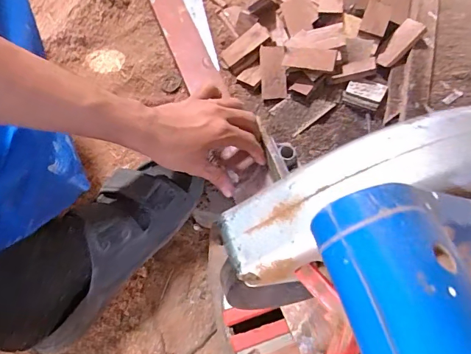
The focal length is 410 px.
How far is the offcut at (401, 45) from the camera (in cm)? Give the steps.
Endpoints: (418, 21), (381, 66)
Physical span ≈ 8.8 cm
Apparent span = √((418 - 381)² + (66 - 21)²) = 58 px
Depth = focal length · physical span / apparent span = 410 · 8.8 / 58 = 62.2 cm
